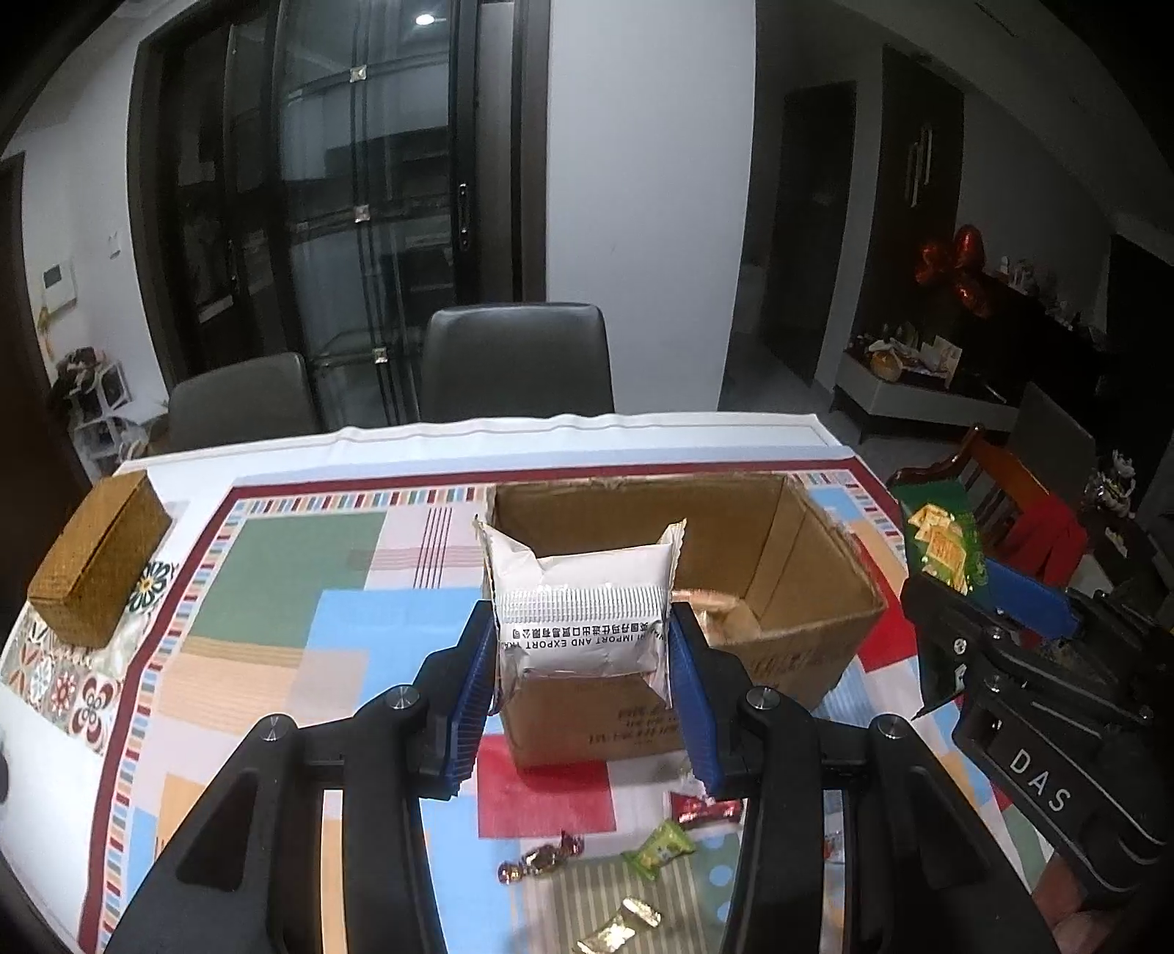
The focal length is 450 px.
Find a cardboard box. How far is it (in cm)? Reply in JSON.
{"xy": [760, 541], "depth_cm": 36.8}
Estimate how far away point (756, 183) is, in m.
2.619
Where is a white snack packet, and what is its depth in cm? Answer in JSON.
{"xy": [577, 614], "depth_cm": 10.2}
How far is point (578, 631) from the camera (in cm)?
10.0
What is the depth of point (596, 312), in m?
0.858
